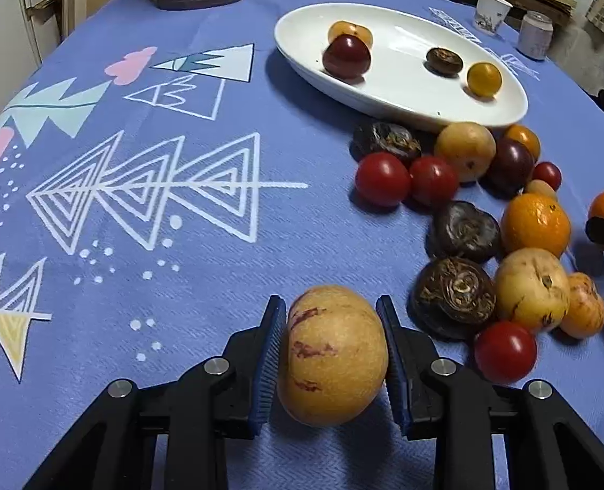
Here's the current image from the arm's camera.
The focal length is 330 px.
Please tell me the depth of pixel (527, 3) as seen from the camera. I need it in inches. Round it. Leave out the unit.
38

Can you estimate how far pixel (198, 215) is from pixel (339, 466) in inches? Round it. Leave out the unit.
6

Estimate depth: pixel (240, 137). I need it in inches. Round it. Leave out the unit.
8

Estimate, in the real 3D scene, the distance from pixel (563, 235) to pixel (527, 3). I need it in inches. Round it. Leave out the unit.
66

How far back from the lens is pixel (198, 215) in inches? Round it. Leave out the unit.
7

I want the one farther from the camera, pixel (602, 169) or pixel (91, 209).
pixel (602, 169)

